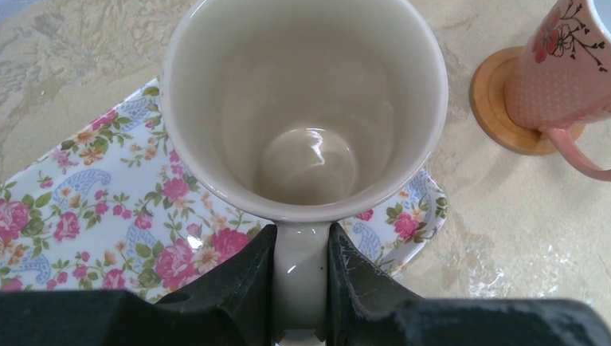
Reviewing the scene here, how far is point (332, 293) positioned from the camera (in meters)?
0.10

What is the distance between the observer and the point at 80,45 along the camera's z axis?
0.28 metres

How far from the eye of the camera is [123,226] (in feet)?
0.78

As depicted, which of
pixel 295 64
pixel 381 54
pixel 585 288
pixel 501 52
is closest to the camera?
pixel 381 54

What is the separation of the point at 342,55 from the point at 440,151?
140 millimetres

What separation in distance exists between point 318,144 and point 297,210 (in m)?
0.09

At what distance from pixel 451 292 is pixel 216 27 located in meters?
0.21

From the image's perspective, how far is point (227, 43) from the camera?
0.13 meters

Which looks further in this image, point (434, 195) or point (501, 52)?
point (501, 52)

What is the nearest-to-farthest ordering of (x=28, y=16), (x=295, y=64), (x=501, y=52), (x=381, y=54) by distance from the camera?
(x=381, y=54) → (x=295, y=64) → (x=501, y=52) → (x=28, y=16)

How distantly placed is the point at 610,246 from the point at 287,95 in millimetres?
251

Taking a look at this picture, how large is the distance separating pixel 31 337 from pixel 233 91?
4.92 inches

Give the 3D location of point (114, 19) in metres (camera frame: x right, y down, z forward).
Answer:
(-0.156, -0.125, 0.285)

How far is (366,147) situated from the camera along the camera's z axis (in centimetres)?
16.7

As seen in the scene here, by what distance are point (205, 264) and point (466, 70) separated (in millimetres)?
244

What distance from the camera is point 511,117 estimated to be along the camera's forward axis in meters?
0.25

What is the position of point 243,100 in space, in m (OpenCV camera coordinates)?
(-0.028, -0.032, 0.155)

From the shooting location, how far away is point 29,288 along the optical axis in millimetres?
230

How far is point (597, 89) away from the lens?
6.69 inches

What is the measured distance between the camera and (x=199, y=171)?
0.348 ft

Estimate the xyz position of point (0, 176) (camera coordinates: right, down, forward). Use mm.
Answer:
(-218, 3, 253)

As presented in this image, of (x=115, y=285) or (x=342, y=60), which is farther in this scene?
(x=115, y=285)

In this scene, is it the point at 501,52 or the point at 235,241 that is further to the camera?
the point at 501,52
